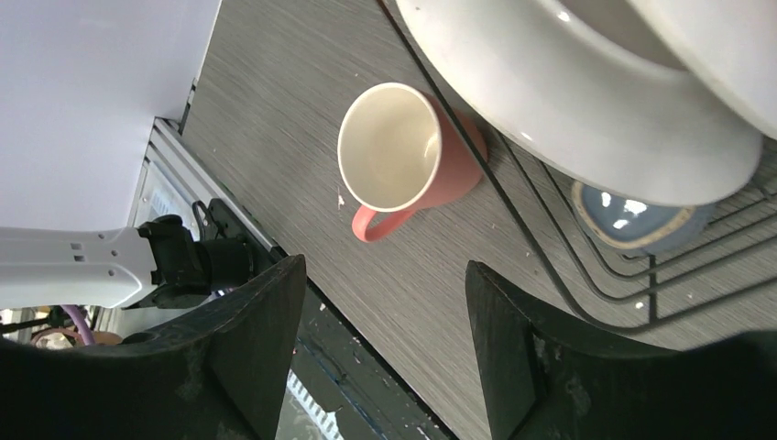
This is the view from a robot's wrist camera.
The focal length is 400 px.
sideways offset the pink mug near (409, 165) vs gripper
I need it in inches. It's 0.7 inches to the right.
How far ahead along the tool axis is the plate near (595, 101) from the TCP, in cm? About 3.0 centimetres, forward only.
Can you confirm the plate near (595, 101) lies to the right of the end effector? yes
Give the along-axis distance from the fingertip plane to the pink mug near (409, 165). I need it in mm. 150 millimetres from the fingertips.
